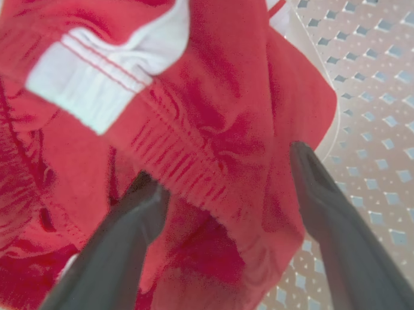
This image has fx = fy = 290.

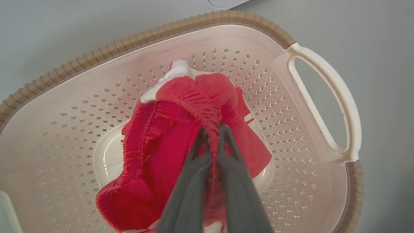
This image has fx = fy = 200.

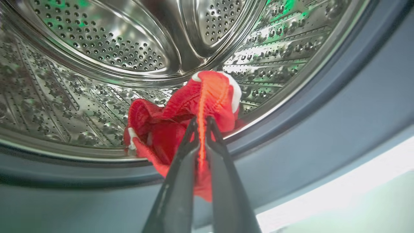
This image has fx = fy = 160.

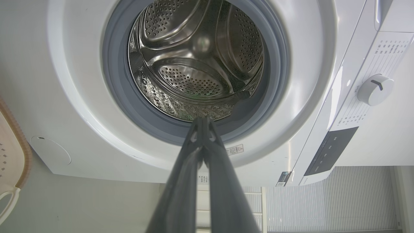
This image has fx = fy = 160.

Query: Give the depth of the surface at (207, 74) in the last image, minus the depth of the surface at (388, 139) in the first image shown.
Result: 54.2 cm
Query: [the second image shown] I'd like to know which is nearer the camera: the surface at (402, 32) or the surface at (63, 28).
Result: The surface at (63, 28)
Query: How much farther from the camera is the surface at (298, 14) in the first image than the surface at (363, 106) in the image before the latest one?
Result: 4.6 cm
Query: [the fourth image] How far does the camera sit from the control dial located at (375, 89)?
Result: 26.9 cm
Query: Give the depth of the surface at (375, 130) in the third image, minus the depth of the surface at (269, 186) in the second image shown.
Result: -17.1 cm
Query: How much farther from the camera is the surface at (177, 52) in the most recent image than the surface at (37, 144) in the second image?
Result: 45.9 cm
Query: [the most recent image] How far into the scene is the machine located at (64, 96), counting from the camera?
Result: 31.8 cm
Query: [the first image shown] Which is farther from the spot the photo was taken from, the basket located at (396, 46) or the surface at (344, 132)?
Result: The surface at (344, 132)
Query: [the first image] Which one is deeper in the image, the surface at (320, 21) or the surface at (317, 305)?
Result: The surface at (320, 21)
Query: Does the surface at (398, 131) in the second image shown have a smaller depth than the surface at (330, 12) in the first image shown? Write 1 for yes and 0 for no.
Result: 0
